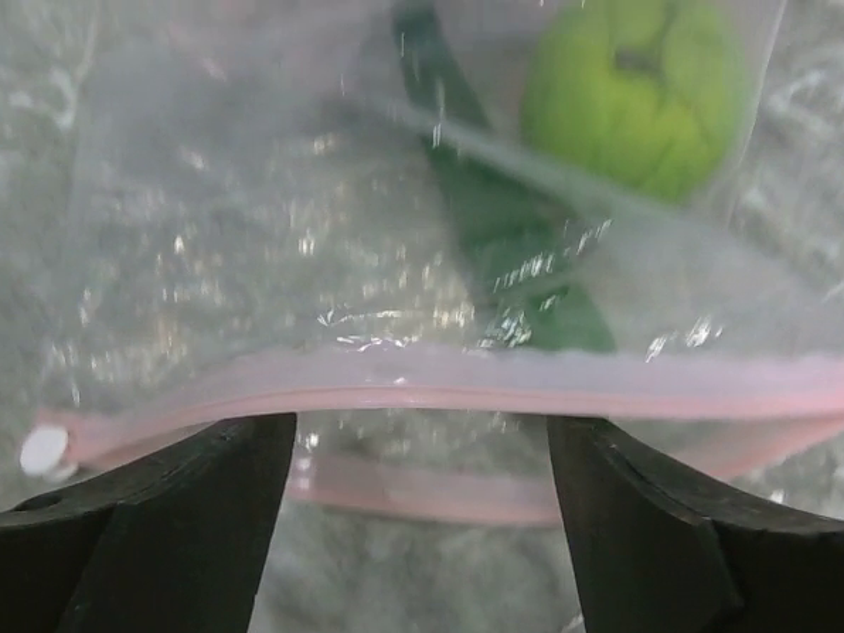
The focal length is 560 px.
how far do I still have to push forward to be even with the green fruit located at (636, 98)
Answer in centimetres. Roughly 6.2cm ahead of the tips.
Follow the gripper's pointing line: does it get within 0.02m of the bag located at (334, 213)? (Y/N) N
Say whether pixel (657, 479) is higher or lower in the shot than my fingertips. In the shot, pixel (657, 479) appears lower than the fingertips.
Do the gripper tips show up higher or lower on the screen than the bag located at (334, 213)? The gripper tips are lower in the image.
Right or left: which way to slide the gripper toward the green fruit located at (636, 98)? That's right.
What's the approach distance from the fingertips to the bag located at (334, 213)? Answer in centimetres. 8.1cm in the pointing direction.
